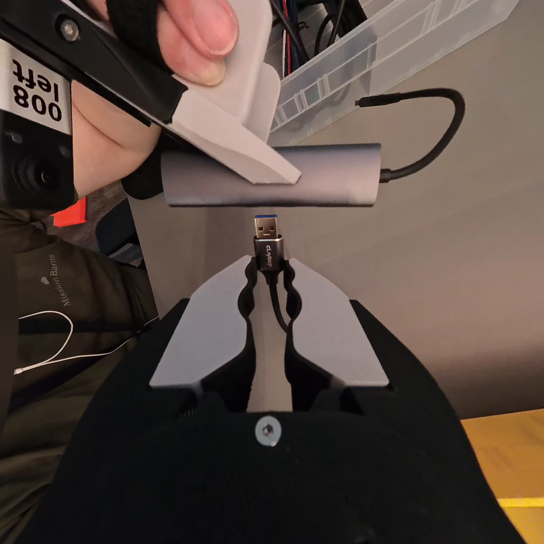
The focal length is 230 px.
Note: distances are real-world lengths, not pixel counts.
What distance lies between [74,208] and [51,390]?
1.711 m

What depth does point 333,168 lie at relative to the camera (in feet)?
0.353

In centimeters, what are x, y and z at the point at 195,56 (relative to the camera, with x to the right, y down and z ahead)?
(-2.8, -7.9, 8.3)

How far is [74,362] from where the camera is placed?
0.290 meters

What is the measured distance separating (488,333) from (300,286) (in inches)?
8.99

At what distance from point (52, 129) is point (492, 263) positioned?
14.04 inches

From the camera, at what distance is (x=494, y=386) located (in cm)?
21.2

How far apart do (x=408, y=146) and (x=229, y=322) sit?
277mm

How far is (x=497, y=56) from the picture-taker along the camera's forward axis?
8.73 inches

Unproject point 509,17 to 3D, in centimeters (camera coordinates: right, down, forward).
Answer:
(22.8, -24.4, 21.9)

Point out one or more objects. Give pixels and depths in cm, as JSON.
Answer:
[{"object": "grey hub", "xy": [332, 179], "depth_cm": 10.9}]

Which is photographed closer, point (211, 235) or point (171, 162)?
point (171, 162)

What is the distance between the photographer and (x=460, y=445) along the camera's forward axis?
5.2cm

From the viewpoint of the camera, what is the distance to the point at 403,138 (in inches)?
9.77

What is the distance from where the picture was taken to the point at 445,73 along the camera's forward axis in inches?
9.31

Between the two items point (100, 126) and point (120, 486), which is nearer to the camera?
point (120, 486)

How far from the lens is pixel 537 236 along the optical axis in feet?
0.677

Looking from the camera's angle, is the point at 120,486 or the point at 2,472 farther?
the point at 2,472
